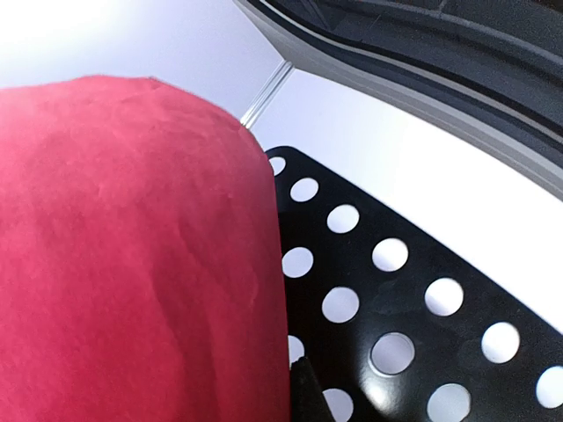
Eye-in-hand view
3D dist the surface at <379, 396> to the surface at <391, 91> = 247.3 cm.
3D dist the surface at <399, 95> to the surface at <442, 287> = 238.4 cm.
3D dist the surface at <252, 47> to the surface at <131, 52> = 31.4 cm.
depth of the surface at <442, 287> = 15.4 cm.
